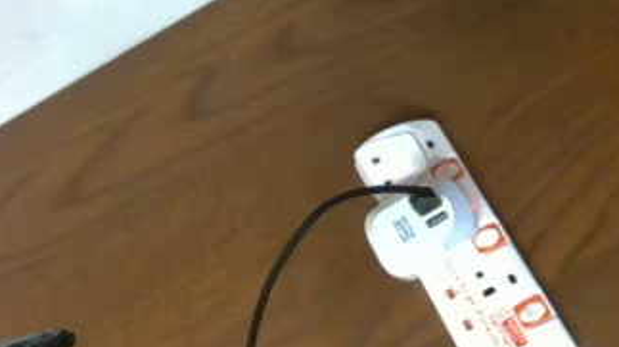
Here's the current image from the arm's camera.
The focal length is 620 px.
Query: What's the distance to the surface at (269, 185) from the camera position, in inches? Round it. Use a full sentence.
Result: From the viewpoint of this photo, the surface at (269, 185) is 20 inches away.
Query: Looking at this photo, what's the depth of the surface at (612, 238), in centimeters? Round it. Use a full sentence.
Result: The distance between the lens and the surface at (612, 238) is 41 centimeters.
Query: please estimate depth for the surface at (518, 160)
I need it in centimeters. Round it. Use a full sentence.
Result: Looking through the camera, the surface at (518, 160) is about 44 centimeters away.
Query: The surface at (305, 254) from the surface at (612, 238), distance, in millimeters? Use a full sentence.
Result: The estimated distance from the surface at (612, 238) to the surface at (305, 254) is 218 millimeters.
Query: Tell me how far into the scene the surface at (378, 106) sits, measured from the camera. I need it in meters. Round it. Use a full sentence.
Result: From the viewpoint of this photo, the surface at (378, 106) is 0.49 meters away.
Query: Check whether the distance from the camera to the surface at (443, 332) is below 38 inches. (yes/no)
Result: yes
